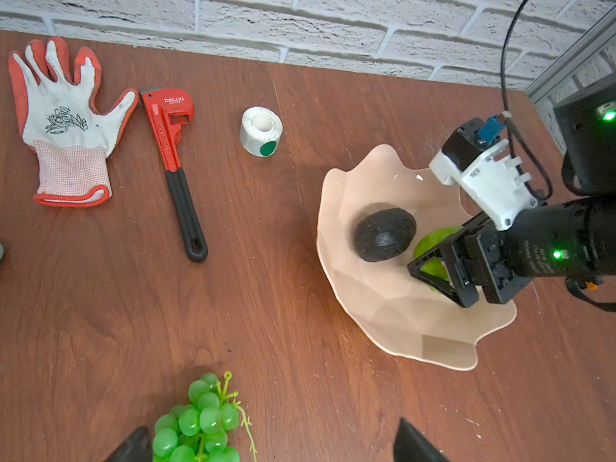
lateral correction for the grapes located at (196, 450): Left.
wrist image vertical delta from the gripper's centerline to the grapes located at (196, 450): Down by 0.13m.
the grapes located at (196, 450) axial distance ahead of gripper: 0.08m.
